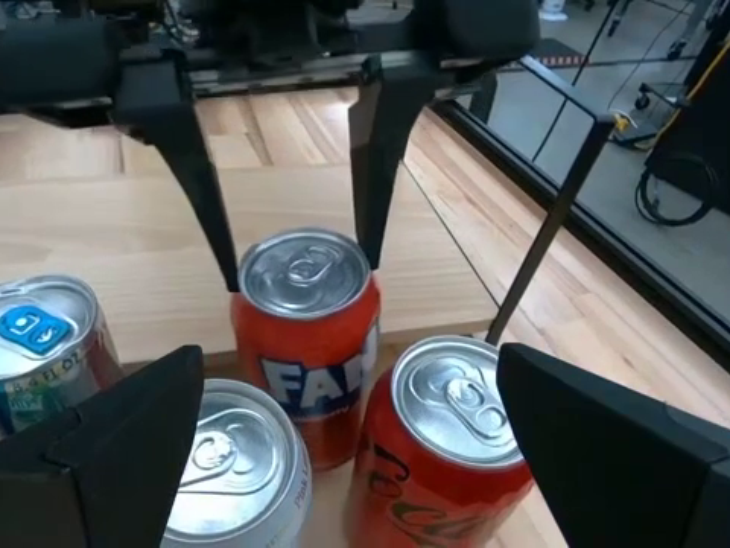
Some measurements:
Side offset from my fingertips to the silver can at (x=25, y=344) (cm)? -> Estimate: 10.3 cm to the left.
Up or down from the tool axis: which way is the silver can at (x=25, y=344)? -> Shift down.
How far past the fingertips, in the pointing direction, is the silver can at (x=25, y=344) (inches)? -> 1.8 in.
